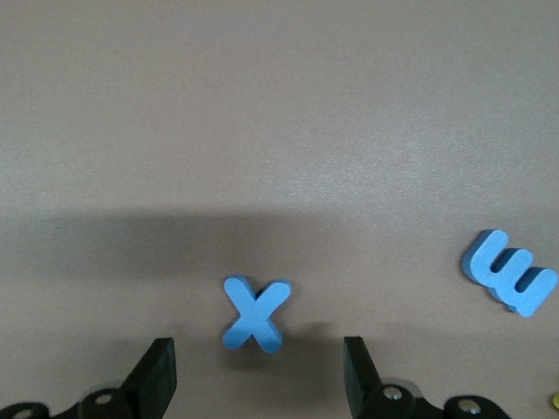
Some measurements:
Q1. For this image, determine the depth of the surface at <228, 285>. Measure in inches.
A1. 6.8 in

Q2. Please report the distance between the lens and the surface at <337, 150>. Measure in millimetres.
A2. 178 mm

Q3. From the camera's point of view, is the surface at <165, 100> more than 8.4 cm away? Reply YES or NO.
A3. YES

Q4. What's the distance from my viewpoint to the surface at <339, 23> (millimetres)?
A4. 178 mm

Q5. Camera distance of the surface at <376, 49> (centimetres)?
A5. 17.7 cm

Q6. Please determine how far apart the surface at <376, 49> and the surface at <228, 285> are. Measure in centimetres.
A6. 12.6 cm

